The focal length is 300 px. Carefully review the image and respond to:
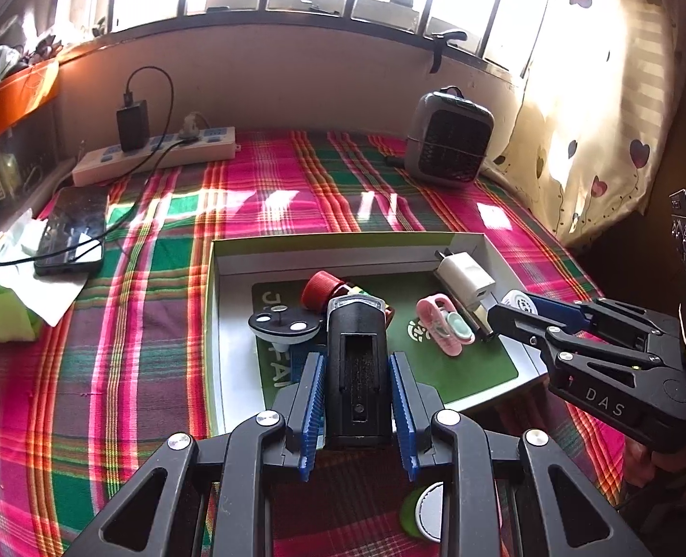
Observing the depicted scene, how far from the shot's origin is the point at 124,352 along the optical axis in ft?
0.525

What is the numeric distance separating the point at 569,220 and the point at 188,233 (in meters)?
0.650

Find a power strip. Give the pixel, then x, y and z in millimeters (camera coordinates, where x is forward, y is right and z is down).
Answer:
[158,155], at (318, -250, -165)

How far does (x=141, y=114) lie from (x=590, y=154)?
2.662 feet

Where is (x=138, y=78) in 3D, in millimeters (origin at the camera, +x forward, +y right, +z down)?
(319, -345, -336)

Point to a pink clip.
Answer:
[444,326]

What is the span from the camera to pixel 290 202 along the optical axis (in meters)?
0.303

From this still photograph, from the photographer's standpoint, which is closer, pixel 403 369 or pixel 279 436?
pixel 279 436

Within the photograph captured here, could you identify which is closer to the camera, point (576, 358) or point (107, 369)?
point (576, 358)

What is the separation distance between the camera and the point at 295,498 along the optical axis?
0.407 feet

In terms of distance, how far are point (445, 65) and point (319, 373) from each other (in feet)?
1.931

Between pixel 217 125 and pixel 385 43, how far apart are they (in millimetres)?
326

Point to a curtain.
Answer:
(595, 103)

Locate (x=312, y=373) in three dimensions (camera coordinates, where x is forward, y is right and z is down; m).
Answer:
(0.102, -0.011, 0.034)

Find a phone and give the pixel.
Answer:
[71, 232]

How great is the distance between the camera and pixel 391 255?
9.81 inches

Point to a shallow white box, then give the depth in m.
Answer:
[336, 252], 0.232 m

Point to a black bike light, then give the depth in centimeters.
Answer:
[357,367], 11.0 centimeters

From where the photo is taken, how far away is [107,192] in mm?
264

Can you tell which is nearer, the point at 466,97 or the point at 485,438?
the point at 485,438

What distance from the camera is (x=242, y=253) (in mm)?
211

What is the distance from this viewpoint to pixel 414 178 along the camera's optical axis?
41.2cm

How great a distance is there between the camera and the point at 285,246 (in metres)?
0.217
